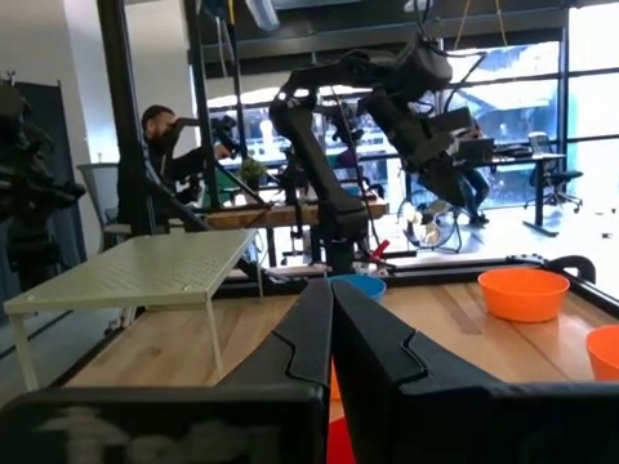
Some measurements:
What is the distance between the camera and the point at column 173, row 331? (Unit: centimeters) 65.8
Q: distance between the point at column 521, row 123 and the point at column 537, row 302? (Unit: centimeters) 432.5
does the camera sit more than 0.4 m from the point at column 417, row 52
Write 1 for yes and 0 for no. 1
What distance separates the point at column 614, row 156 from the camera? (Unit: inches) 168.1
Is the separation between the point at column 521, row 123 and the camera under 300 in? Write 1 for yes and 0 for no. 1
